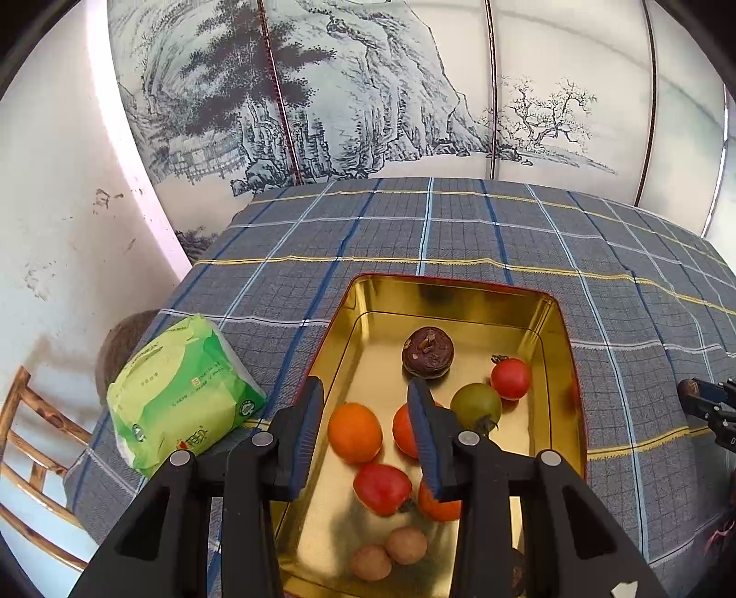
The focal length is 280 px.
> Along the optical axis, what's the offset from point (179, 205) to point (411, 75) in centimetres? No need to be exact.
-25 cm.
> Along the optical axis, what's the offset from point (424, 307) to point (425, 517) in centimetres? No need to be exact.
-11 cm.
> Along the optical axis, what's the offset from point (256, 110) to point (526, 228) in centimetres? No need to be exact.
-15 cm.
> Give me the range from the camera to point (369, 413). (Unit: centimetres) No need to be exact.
17 cm.
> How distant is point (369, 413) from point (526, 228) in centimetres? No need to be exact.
36 cm.
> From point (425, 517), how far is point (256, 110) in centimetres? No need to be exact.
78 cm.
